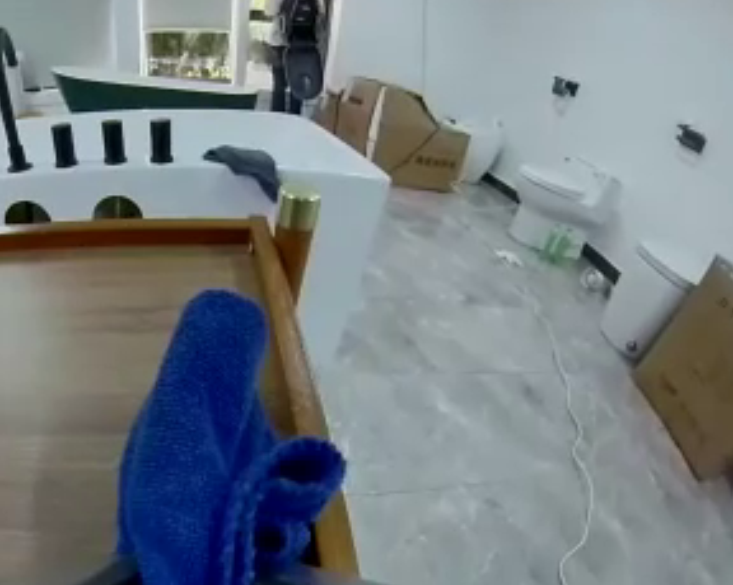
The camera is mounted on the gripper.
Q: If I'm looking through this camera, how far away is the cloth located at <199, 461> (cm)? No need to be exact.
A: 8 centimetres.
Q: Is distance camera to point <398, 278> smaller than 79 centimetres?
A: No.
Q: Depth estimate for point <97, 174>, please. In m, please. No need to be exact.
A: 0.62 metres.
